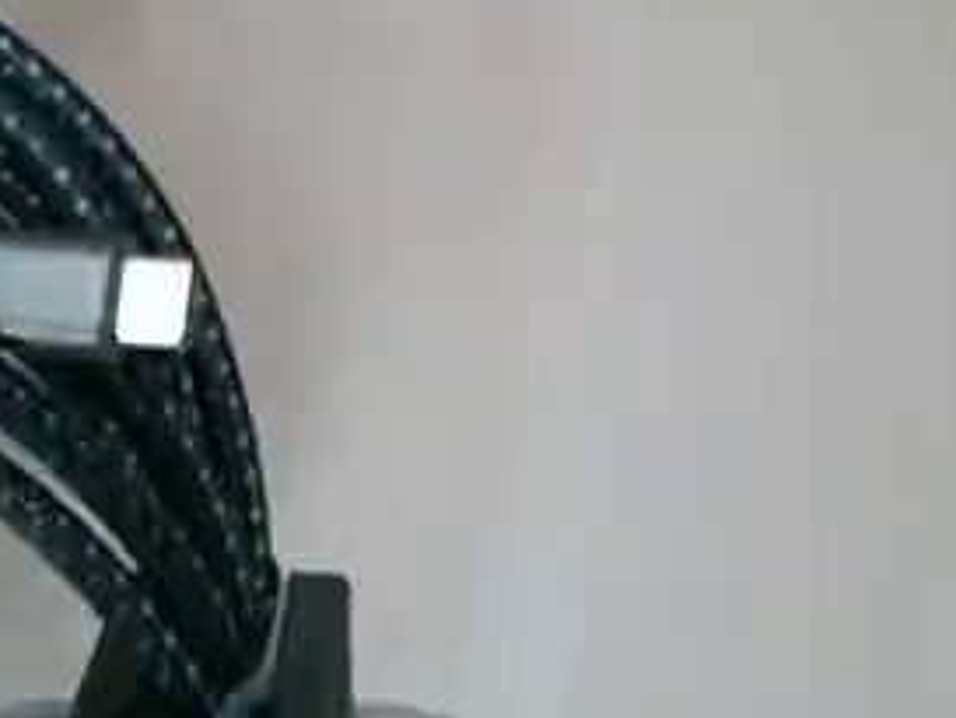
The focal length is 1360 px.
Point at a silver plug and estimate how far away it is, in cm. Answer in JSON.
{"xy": [71, 295], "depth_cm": 13.3}
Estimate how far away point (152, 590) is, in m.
0.139
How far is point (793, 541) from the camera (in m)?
0.368
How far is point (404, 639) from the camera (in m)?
0.371
